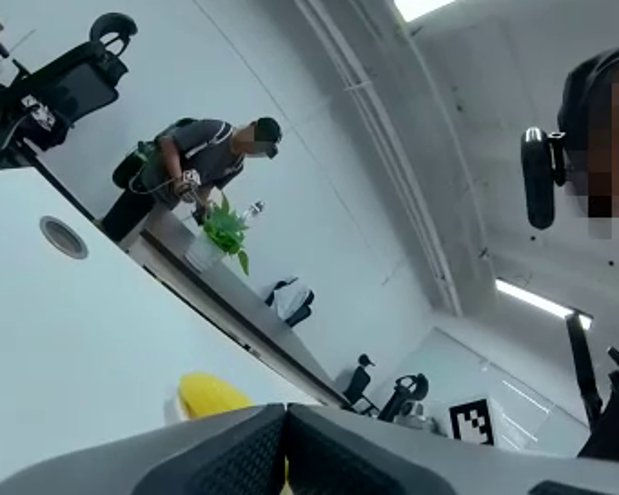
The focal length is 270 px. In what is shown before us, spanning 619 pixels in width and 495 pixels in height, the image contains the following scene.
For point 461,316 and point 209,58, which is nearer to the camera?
point 209,58

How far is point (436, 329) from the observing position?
4.381 m

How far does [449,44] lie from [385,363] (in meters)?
4.532

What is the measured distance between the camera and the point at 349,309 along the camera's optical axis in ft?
12.189

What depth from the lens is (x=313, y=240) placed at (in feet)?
10.512

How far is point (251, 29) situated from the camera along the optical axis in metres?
2.321

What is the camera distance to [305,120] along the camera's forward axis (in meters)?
2.810

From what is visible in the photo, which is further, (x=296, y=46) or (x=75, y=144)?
(x=296, y=46)

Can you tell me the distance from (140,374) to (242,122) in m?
2.677

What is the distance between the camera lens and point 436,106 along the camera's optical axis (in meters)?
2.746

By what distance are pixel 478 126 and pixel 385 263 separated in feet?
6.875

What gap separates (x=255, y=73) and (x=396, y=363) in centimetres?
474.4

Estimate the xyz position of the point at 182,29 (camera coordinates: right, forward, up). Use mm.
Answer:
(-1123, 2045, 2061)

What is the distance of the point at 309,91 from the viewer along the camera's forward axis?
2744 millimetres

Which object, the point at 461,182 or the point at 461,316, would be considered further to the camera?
the point at 461,316

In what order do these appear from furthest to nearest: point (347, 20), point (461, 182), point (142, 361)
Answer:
point (461, 182)
point (347, 20)
point (142, 361)

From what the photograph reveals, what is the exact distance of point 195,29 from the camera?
2096 mm

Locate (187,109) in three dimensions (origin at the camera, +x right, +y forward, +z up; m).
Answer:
(-1.097, 2.268, 1.301)

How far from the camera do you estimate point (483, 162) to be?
3116mm

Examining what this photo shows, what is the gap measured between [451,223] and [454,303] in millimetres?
1199

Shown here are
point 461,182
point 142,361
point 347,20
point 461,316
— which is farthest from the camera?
point 461,316

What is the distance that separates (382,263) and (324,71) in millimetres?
2521

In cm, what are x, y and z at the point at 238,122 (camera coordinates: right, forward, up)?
(-66.8, 250.7, 123.1)
